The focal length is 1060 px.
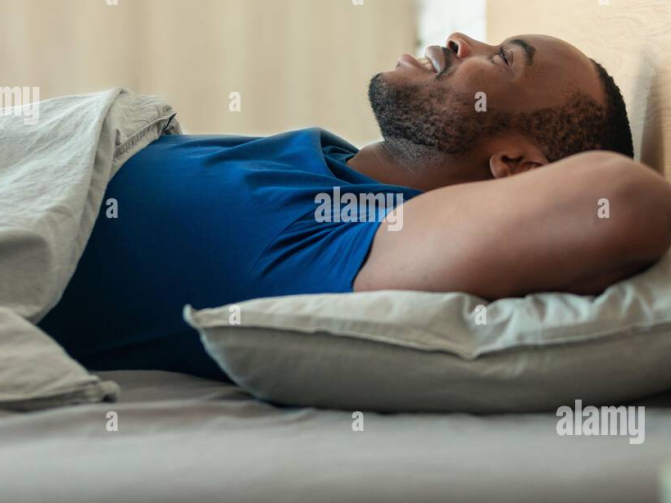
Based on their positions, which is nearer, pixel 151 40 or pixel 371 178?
pixel 371 178

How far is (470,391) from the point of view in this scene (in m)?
0.94

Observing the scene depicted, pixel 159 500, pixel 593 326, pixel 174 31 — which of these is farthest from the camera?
pixel 174 31

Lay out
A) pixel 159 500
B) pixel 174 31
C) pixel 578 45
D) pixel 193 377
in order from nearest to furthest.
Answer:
1. pixel 159 500
2. pixel 193 377
3. pixel 578 45
4. pixel 174 31

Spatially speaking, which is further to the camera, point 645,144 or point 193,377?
point 645,144

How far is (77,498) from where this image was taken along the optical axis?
76 cm

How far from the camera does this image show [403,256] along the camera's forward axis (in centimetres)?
104

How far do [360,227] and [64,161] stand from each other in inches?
14.3

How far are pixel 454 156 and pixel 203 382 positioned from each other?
0.49 meters

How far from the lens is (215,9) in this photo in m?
3.16

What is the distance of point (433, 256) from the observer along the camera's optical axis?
1.02 meters

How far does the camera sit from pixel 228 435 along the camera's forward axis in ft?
2.89

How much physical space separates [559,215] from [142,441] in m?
0.41

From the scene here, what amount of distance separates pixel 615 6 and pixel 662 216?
676 mm

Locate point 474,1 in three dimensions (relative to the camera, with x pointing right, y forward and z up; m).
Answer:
(0.35, 2.67, 0.63)

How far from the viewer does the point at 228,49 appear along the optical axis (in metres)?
3.18

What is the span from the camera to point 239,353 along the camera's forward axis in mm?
942

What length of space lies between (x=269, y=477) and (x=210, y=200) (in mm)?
499

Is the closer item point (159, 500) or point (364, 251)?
point (159, 500)

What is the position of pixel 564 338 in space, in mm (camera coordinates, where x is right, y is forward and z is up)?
(199, 918, -76)

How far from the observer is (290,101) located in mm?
3203

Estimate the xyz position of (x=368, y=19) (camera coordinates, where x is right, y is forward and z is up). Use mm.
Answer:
(100, 3222, 706)

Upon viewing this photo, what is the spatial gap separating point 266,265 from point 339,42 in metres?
2.18
